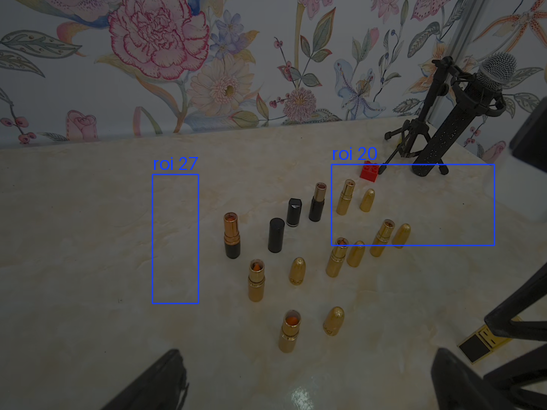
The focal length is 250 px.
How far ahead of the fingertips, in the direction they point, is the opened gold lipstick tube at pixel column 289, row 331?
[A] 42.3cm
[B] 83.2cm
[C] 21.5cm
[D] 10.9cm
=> [D] 10.9cm
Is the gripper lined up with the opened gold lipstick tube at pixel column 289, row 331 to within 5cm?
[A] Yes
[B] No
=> [B] No
